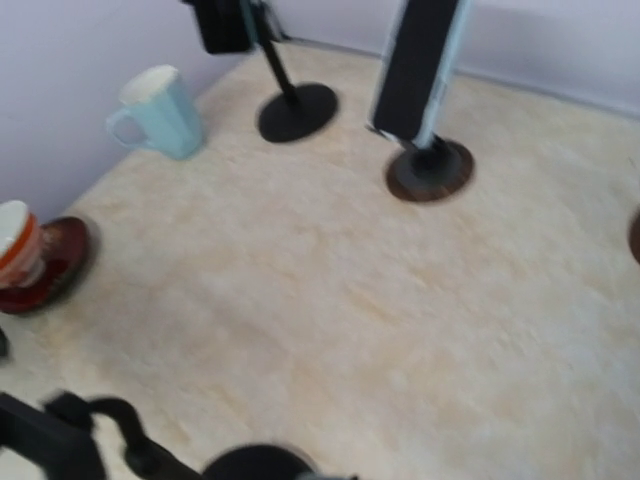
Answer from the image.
Of the point at <15, 301> and the point at <191, 424>, the more distant from the viewpoint is the point at <15, 301>.
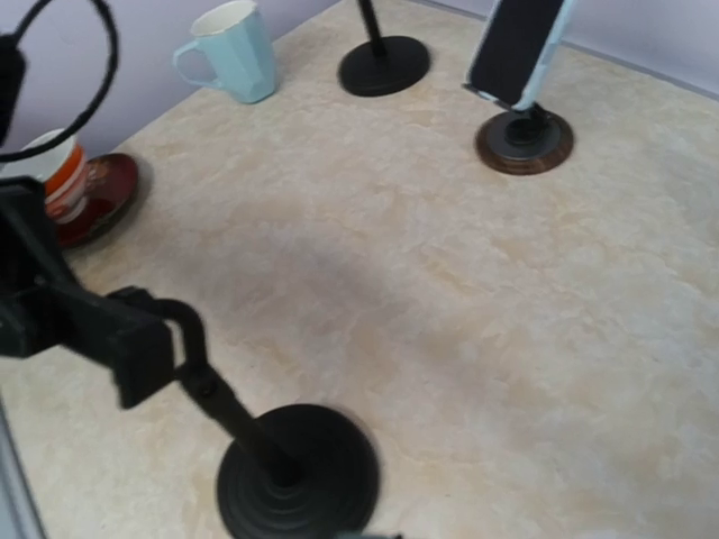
Of the point at <365, 101> and the point at <509, 143>, the more distant from the viewpoint is the point at <365, 101>.
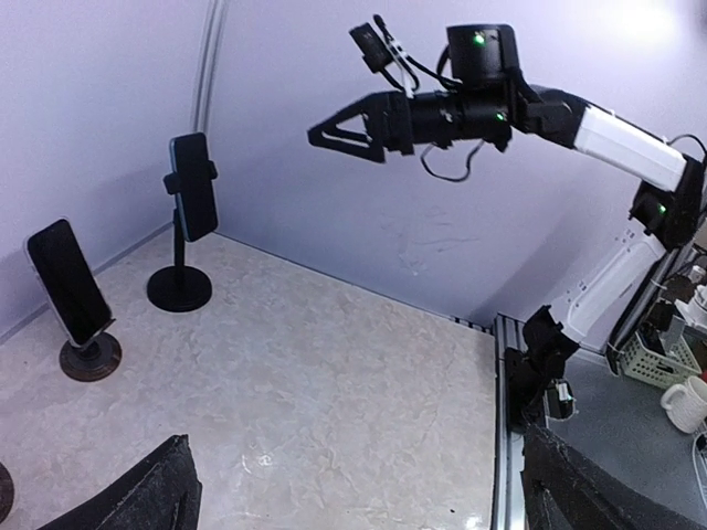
Of the point at <462, 363> and the point at <330, 380>, the more distant from the viewpoint is the point at <462, 363>.
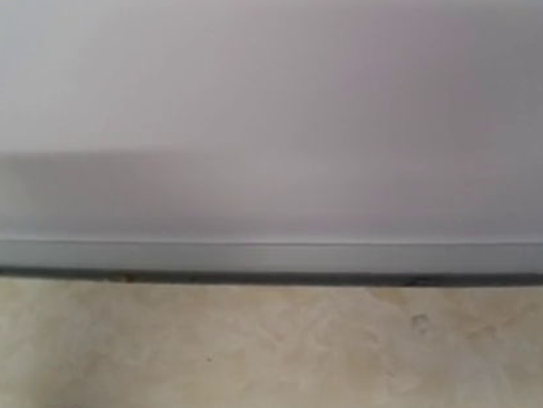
Of the point at <231, 285> and the point at <422, 144>, the more distant from the viewpoint is the point at <231, 285>.
